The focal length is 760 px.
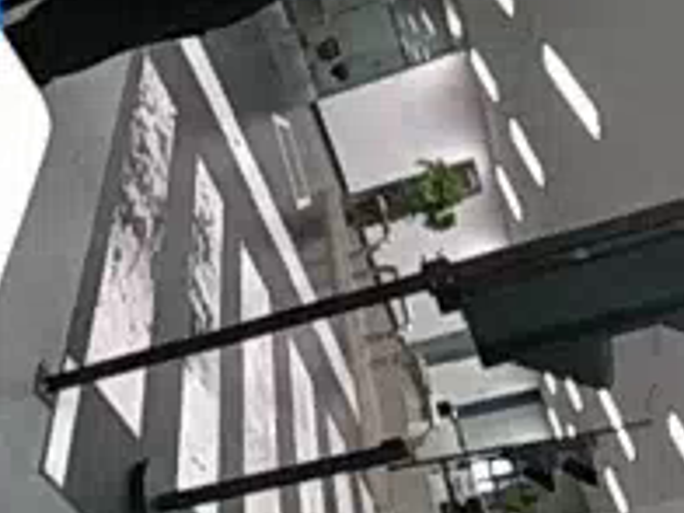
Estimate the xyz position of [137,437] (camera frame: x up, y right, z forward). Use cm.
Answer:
(-63.9, -71.7, 260.7)

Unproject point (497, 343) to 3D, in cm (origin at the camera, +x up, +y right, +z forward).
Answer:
(-21.0, 36.4, 195.2)

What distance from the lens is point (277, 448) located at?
4381 mm

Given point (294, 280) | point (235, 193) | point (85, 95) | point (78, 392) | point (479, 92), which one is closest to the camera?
point (78, 392)

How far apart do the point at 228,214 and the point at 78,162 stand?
2078mm

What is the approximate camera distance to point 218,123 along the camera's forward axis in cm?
521.0

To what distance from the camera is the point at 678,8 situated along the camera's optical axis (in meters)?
4.156

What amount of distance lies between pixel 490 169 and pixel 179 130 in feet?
12.472

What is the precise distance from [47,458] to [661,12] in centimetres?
388.5

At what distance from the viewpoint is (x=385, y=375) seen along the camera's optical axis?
8329 mm

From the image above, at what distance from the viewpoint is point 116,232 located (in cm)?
291.8

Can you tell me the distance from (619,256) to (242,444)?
7.686 feet

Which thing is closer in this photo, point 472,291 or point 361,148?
point 472,291

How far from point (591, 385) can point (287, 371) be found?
10.945 ft

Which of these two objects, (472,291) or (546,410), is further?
(546,410)

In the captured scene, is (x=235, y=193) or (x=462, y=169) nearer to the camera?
(x=235, y=193)

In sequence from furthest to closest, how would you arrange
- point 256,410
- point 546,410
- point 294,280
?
point 546,410 → point 294,280 → point 256,410

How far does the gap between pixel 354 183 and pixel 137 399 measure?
497.1 centimetres

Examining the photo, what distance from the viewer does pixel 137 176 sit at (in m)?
3.354

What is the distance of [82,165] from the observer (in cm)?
277.6

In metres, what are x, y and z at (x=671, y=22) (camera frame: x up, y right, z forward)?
(1.232, 1.692, 4.264)

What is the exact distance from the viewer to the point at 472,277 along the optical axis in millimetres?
2021

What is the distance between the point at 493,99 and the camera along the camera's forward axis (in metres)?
7.153
